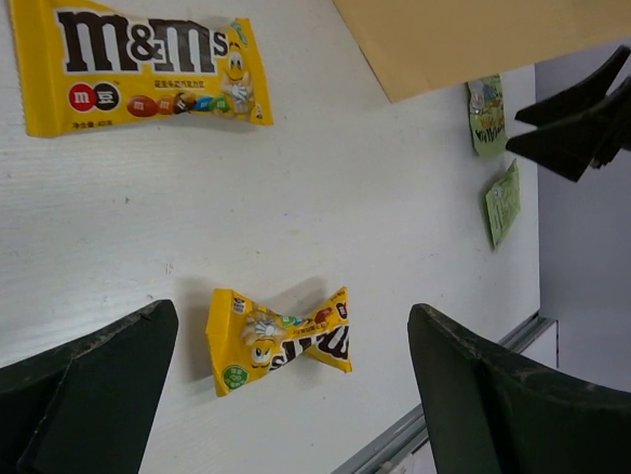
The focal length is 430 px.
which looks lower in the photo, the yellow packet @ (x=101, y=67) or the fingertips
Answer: The fingertips are lower in the photo.
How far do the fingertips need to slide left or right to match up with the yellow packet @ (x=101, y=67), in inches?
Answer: Looks like 3.6 inches to the left.
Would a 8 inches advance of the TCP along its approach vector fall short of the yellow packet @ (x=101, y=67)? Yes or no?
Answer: No.
